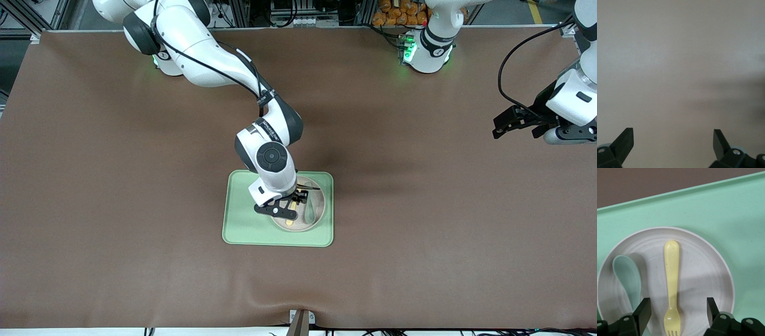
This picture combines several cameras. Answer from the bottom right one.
**Question:** Is the plate at [697, 274] less than 3 cm from where the fingers end? (yes/no)
**Answer:** No

**Question:** Is the spoon at [627, 274] left or right of the gripper, and by how much? Roughly is fine.
**Answer:** Left 8 cm

**Question:** Tell me whether the fork at [671, 274] is left or right of the end effector.
**Answer:** Left

**Question:** Tell me whether the jaws would still fall short of the fork at [671, 274] once pushed 2 cm along their axis. (yes/no)
**Answer:** Yes

